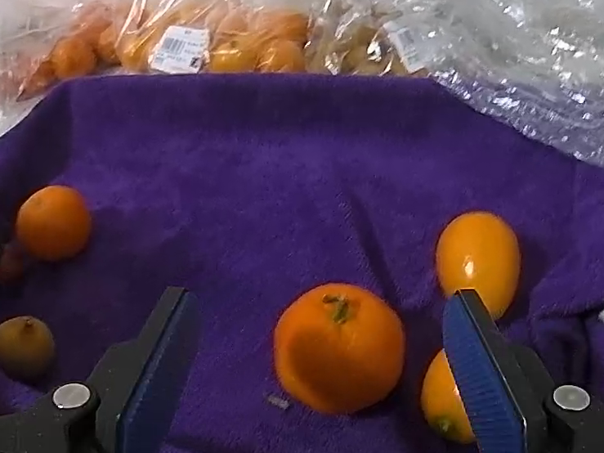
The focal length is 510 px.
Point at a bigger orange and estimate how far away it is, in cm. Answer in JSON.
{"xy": [339, 346], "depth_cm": 14.4}
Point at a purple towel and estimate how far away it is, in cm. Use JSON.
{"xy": [270, 185], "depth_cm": 25.9}
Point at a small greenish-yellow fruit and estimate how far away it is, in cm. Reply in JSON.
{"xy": [23, 346], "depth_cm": 16.6}
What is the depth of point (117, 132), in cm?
30.6
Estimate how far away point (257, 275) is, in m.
0.214
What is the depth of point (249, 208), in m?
0.248
